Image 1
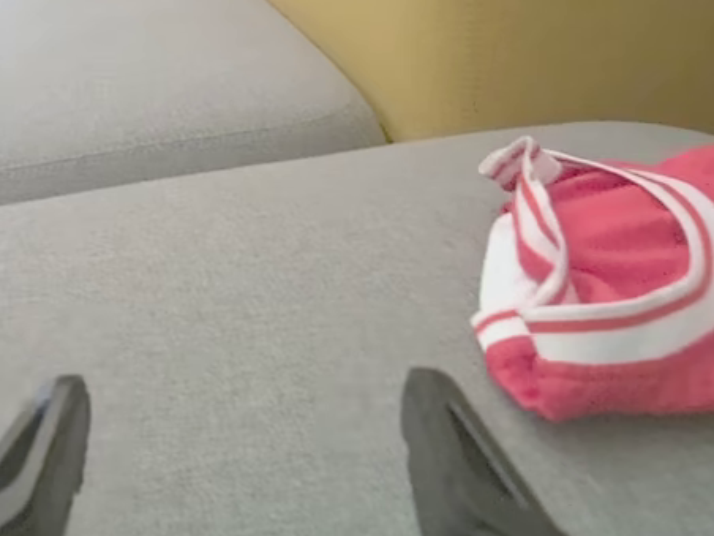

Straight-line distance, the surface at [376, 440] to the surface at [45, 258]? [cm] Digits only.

19.8

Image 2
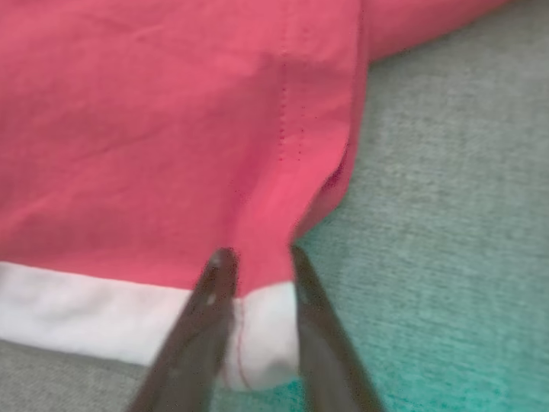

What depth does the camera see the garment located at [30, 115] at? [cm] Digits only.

10.2

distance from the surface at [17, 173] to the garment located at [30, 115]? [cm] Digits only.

1.7

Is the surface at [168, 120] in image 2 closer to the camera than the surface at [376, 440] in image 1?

yes

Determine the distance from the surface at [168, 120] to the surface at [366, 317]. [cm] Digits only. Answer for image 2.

6.9

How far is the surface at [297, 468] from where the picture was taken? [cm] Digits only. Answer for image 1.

22.9

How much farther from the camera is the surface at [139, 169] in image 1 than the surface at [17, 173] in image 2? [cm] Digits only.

55.7

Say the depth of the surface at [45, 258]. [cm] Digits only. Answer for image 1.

35.2

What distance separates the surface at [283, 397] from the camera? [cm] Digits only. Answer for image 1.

25.7

